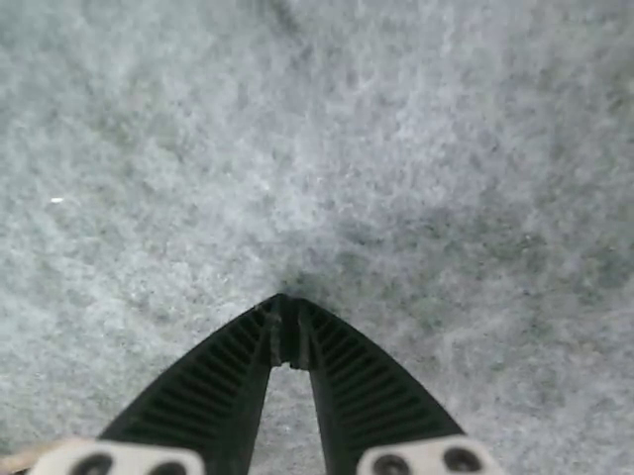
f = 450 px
the spot at pixel 617,267 depth from viewpoint (centimeters) = 11.6
camera depth of the spot at pixel 118,118 (centimeters) = 10.5
Euclidean distance the spot at pixel 504,232 to the spot at pixel 215,298 (centimeters) = 7.8
the spot at pixel 608,241 depth (centimeters) = 11.3
